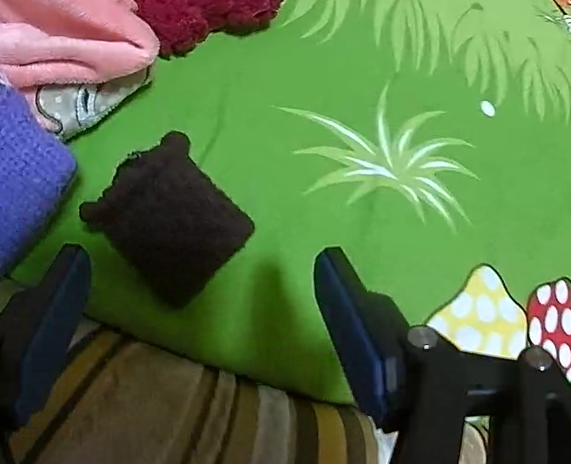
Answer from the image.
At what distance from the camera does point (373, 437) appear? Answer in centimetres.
~14 centimetres
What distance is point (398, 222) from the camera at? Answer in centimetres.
~19 centimetres
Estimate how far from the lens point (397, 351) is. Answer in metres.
~0.09 metres
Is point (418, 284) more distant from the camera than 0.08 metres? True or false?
True
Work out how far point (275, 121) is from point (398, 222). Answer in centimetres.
~7 centimetres
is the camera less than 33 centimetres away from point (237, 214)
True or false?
True
